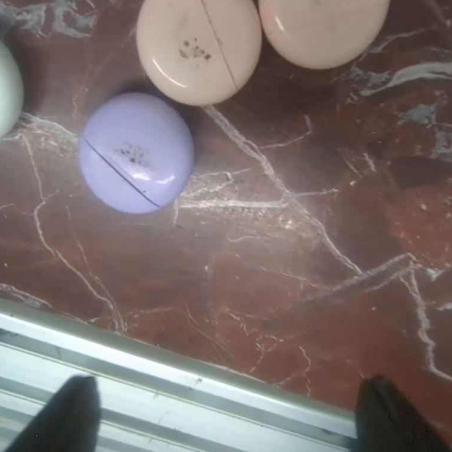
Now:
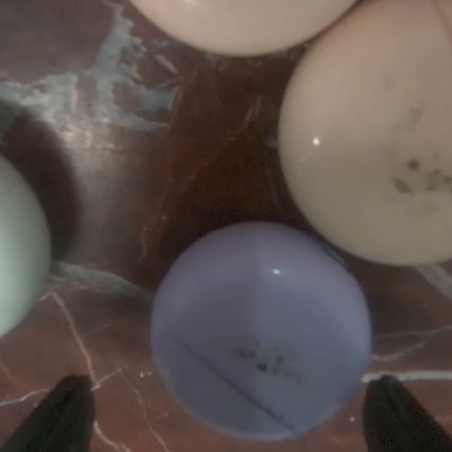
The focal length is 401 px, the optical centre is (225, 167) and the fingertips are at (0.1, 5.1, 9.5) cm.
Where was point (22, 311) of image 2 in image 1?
[7, 127]
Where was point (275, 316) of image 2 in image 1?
[138, 130]
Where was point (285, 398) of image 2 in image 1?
[145, 181]
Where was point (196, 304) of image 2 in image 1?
[96, 124]
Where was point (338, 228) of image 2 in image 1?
[162, 81]
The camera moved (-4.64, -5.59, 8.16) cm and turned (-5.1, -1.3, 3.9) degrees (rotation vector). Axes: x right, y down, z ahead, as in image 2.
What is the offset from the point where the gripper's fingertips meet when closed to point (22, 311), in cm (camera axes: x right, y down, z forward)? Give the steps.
Same point in image 1: (7, 127)
Lens distortion: small
Without the rotation = (7, 127) rotated by (5.1, 1.3, -3.9) degrees = (13, 106)
Shift in y = 106 - 311 = -205 px
Pixels from centre = 106 - 167 = -61 px
Depth = (focal length * move down - pixels from centre * move ahead) / shift = (401 * (-5.59) - (-61) * 8.16) / (-205) = (-2241.59 - (-497.76)) / (-205) = -1743.83 / (-205) = 8.5 cm
Right of the camera = (x - centre x) * depth / focal length = (22 - 225) * 8.5 / 401 = -4.3 cm
Down from the camera = (y - centre y) * depth / focal length = (311 - 167) * 8.5 / 401 = 3.1 cm
Offset = (right, down, depth) - fingertips = (-4.3, 3.1, 8.5) - (0.1, 5.1, 9.5) = (-4.4, -2.0, -1.0) cm
Between the fingers? no
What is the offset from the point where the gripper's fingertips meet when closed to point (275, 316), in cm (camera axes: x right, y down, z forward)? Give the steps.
Same point in image 1: (138, 130)
Lens distortion: small
Without the rotation = (138, 130) rotated by (5.1, 1.3, -3.9) degrees = (143, 100)
Shift in y = 100 - 316 = -216 px
Pixels from centre = 100 - 167 = -67 px
Depth = (focal length * move down - pixels from centre * move ahead) / shift = (401 * (-5.59) - (-67) * 8.16) / (-216) = (-2241.59 - (-546.72)) / (-216) = -1694.87 / (-216) = 7.8 cm
Right of the camera ≈ 1.0 cm
Down from the camera ≈ 2.7 cm
Offset = (right, down, depth) - fingertips = (1.0, 2.7, 7.8) - (0.1, 5.1, 9.5) = (0.9, -2.4, -1.7) cm
Between the fingers? no
